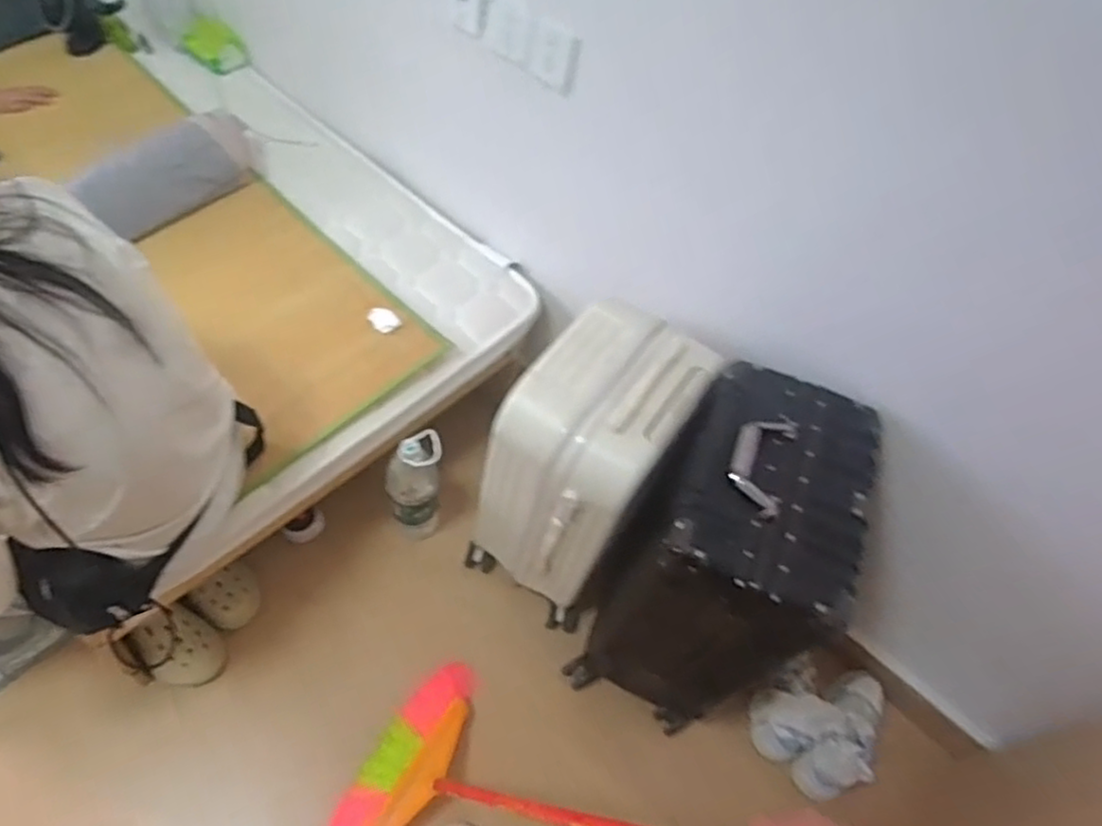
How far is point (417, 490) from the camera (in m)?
1.429
